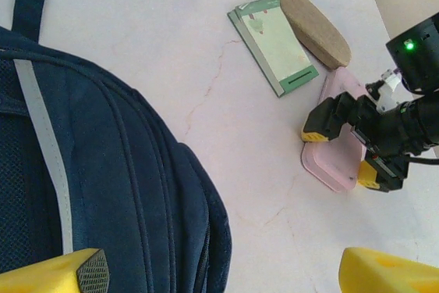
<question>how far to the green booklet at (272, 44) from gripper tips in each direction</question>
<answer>Right by 3.0 in, then up by 0.6 in, then forward by 15.9 in</answer>
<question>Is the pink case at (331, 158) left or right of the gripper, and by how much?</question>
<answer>Right by 6.1 in</answer>
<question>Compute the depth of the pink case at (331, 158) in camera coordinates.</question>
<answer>Approx. 16.8 in</answer>
